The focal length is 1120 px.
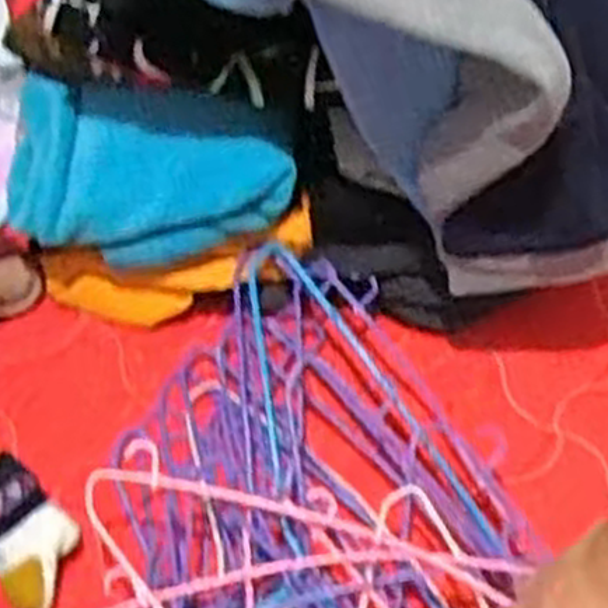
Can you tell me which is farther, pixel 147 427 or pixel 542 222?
pixel 147 427

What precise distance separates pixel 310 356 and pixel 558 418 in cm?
19.3

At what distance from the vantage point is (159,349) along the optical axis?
2.897 feet

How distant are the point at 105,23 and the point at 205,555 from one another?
1.281ft

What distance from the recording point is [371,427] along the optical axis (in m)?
0.855

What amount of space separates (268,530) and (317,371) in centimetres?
14.7

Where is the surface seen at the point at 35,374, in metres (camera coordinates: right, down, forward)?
(-0.212, 0.056, 0.875)

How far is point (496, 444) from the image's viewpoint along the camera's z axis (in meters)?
0.790

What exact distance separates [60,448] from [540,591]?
396 millimetres

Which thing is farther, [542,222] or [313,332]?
[313,332]

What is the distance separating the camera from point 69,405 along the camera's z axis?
87.2 centimetres

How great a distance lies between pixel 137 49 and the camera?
2.422 feet

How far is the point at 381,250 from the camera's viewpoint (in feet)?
2.791

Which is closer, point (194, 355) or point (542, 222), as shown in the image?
point (542, 222)

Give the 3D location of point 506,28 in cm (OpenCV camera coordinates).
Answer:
(11.2, -15.3, 62.3)

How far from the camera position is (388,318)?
34.55 inches

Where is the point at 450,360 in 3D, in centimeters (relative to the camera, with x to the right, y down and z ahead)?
(11.3, 4.3, 88.4)

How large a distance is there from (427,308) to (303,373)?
0.109 meters

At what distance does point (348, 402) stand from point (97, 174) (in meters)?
0.257

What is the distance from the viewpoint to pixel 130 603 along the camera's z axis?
0.756 metres

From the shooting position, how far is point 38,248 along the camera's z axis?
2.791ft
